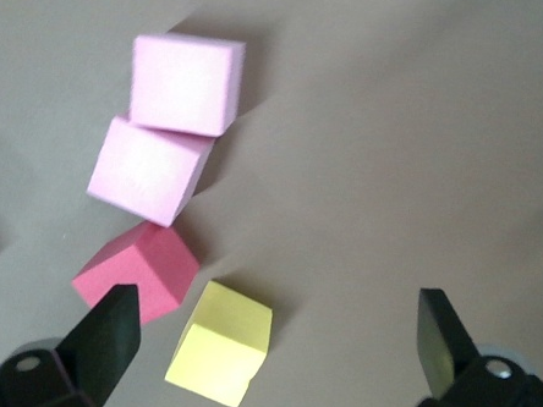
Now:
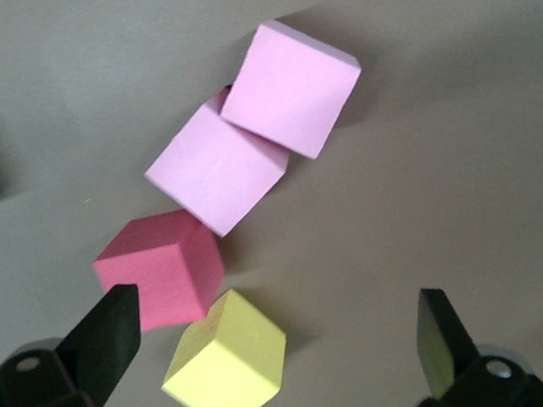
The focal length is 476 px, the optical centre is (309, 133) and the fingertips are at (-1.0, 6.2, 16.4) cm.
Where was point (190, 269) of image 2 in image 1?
[153, 266]
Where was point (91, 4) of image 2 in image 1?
[15, 66]
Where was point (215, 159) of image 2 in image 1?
[139, 161]
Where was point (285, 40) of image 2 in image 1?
[161, 43]
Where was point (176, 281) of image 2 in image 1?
[144, 279]
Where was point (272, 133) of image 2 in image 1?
[176, 124]
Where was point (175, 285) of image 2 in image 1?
[144, 282]
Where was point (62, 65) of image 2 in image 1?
[8, 125]
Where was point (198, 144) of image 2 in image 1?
[121, 152]
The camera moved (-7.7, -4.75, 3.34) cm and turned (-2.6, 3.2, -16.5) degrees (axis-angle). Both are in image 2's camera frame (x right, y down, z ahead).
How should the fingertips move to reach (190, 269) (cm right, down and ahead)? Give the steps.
Same point in image 1: (153, 266)
Lens distortion: small
Without the rotation = (153, 266) rotated by (2.6, -3.2, 16.5) degrees = (96, 192)
Disparity in x = 96 - 190 = -94 px
Pixels from centre = 96 - 309 = -213 px
Depth = (focal length · move right - pixels from centre · move ahead) / disparity = (476 · (-7.7) - (-213) · 3.34) / (-94) = (-3665.2 - (-711.42)) / (-94) = -2953.78 / (-94) = 31.4 cm
Right of the camera ≈ -8.0 cm
Down from the camera ≈ 9.1 cm
Offset = (right, down, depth) - fingertips = (-8.0, 9.1, 31.4) - (-1.0, 6.2, 16.4) = (-7.0, 2.9, 15.0) cm
If I closed now, would that point be between the fingertips? no
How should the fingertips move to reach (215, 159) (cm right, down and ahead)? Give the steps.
Same point in image 1: (139, 161)
Lens distortion: small
Without the rotation = (139, 161) rotated by (2.6, -3.2, 16.5) degrees = (111, 86)
Disparity in x = 111 - 215 = -104 px
Pixels from centre = 111 - 309 = -198 px
Depth = (focal length · move right - pixels from centre · move ahead) / disparity = (476 · (-7.7) - (-198) · 3.34) / (-104) = (-3665.2 - (-661.32)) / (-104) = -3003.88 / (-104) = 28.9 cm
Right of the camera = (x - centre x) · depth / focal length = (215 - 309) · 28.9 / 476 = -5.7 cm
Down from the camera = (y - centre y) · depth / focal length = (159 - 133) · 28.9 / 476 = 1.6 cm
Offset = (right, down, depth) - fingertips = (-5.7, 1.6, 28.9) - (-1.0, 6.2, 16.4) = (-4.7, -4.6, 12.5) cm
If I closed now, would that point be between the fingertips? no
